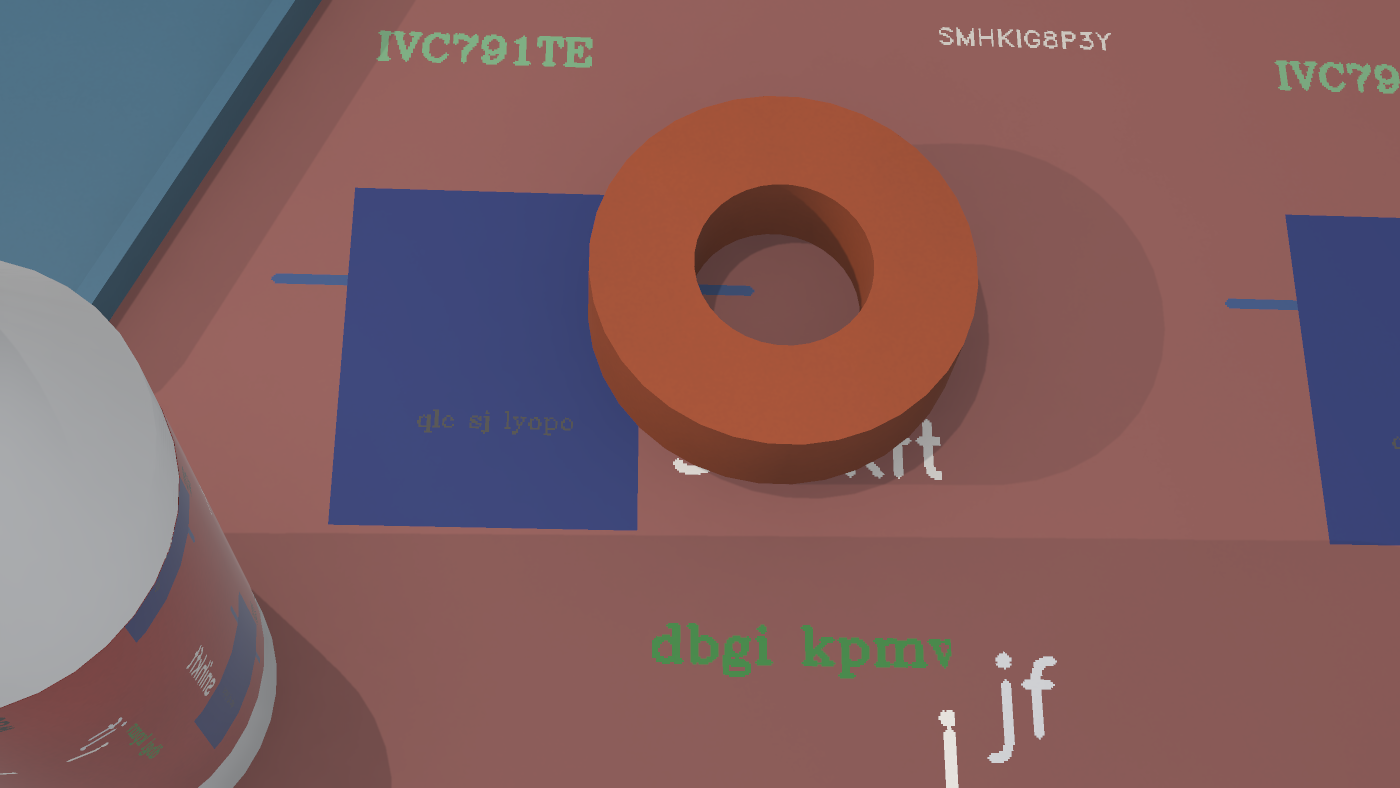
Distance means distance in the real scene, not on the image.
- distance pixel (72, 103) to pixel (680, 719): 16.3 cm.
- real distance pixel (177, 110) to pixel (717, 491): 12.6 cm.
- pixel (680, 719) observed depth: 33.0 cm.
